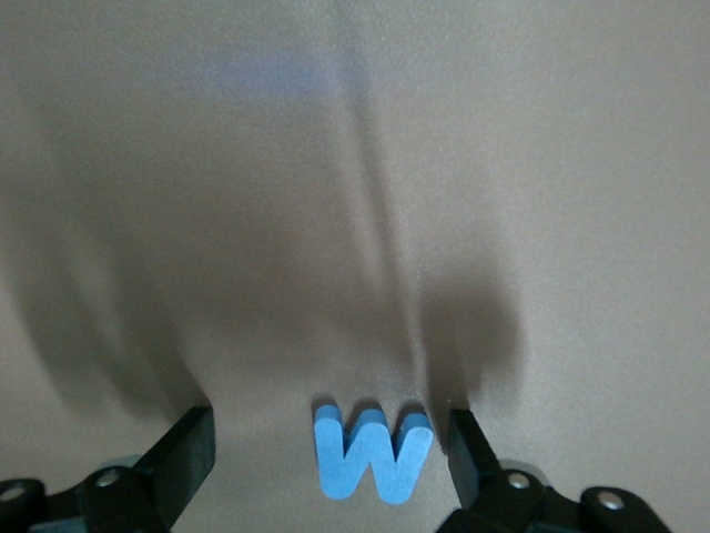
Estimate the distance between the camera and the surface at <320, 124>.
That's 5 in.

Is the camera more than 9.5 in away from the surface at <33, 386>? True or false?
False.

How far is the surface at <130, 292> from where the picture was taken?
Maybe 5 in.

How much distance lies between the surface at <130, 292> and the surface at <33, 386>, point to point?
Best guess: 2 in.

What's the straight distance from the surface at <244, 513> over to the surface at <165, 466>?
Roughly 2 in.

